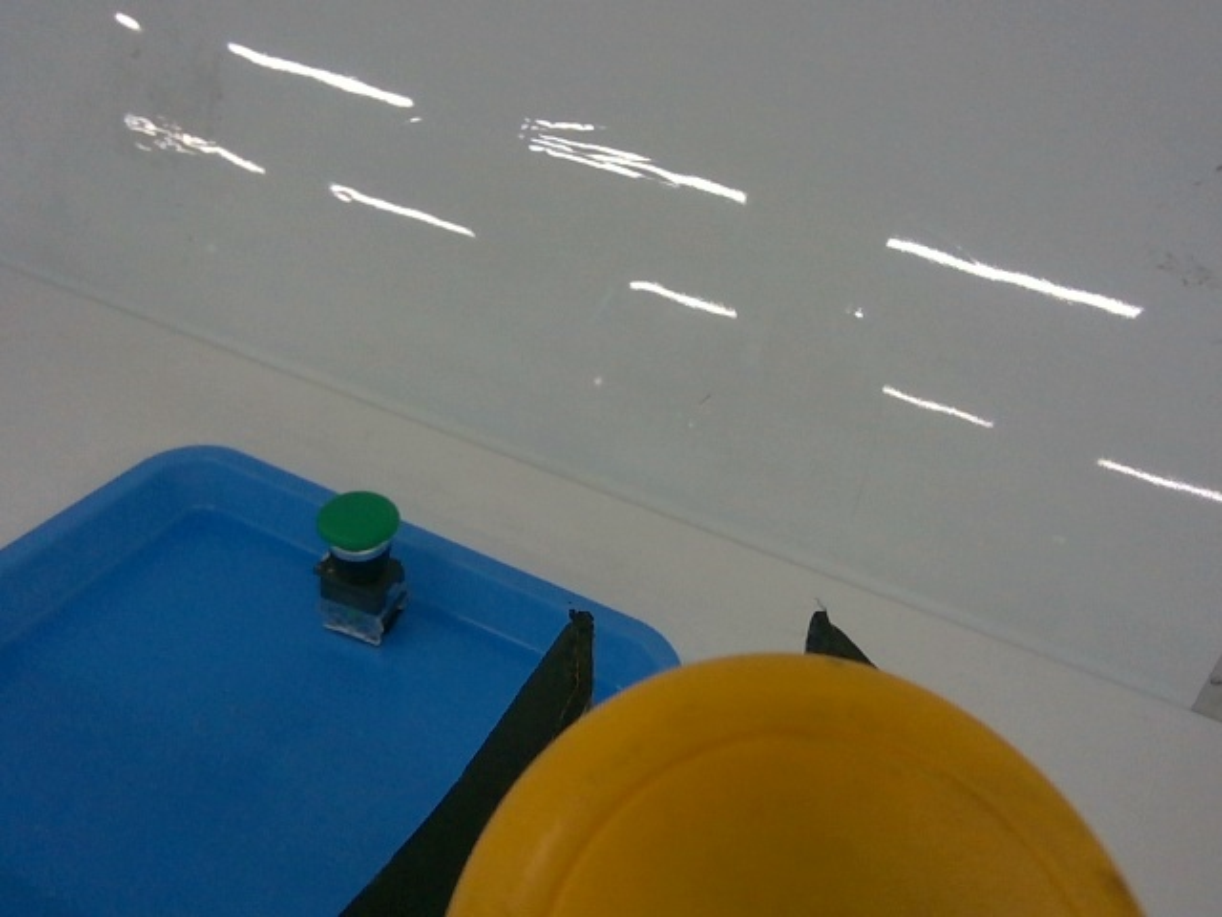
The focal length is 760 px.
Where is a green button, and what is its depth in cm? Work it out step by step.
Position in the image: (358, 520)
Edge pixels: (317, 521), (398, 521)
Apparent size = 398 − 317 = 81 px
Physical size ≈ 3.6 cm
Distance = focal length × physical size / apparent size = 760 × 3.6 / 81 = 33.8 cm
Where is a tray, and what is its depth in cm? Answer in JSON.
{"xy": [214, 755], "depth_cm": 33.4}
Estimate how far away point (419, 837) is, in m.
0.067
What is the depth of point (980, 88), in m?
0.429
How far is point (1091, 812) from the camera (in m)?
0.399
